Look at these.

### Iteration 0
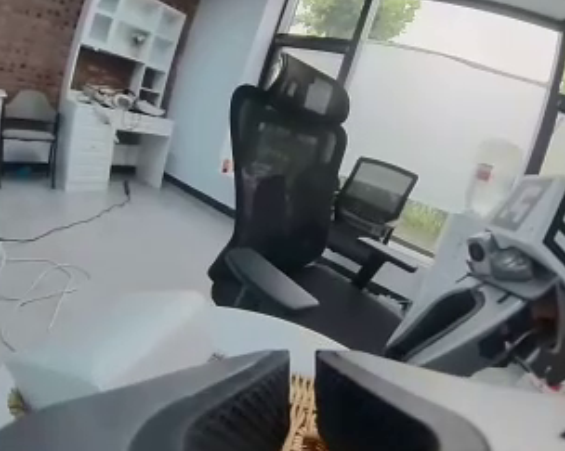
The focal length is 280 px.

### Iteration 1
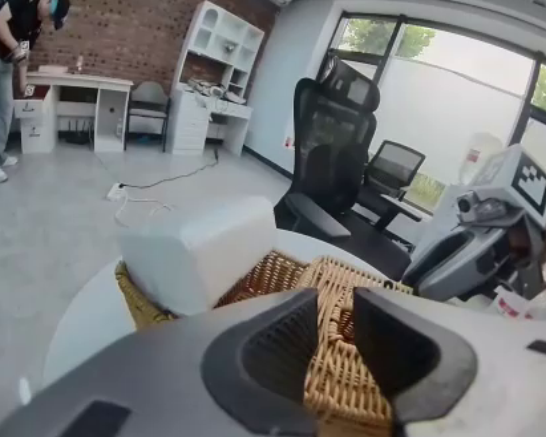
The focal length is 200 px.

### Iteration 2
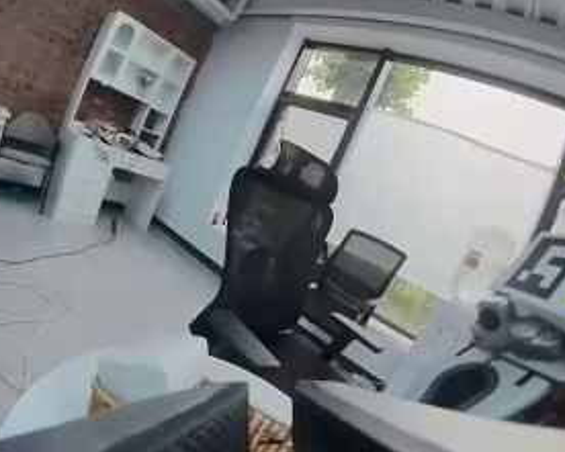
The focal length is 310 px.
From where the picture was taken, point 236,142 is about 2.95 m away.
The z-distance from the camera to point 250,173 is 1.00 m.
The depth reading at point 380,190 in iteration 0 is 1.91 m.
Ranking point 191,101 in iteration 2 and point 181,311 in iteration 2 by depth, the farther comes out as point 191,101 in iteration 2.
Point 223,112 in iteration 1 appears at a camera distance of 2.47 m.
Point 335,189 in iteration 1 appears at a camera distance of 0.93 m.
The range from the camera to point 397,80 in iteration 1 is 1.66 m.
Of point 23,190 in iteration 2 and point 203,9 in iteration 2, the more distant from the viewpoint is point 203,9 in iteration 2.
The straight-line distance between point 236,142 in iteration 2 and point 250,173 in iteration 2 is 2.08 m.
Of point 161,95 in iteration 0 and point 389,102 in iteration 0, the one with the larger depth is point 161,95 in iteration 0.
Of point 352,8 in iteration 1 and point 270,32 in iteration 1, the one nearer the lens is point 352,8 in iteration 1.
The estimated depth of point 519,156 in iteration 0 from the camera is 1.28 m.
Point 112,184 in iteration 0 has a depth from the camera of 2.59 m.
